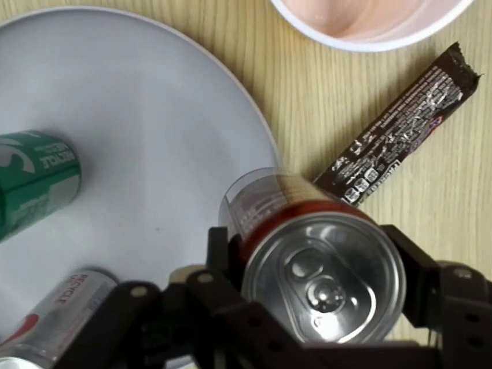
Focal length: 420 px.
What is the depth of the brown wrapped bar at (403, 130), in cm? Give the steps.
Real size ≈ 3.2 cm
Edges: (384, 111), (419, 146)
Size in pixels = √((419 - 384)² + (146 - 111)²) = 49 px
Distance = focal length × real size / size in pixels = 420 × 3.2 / 49 = 27.4 cm
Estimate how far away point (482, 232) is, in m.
0.297
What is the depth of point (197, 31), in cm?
27.5
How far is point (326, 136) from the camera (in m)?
0.287
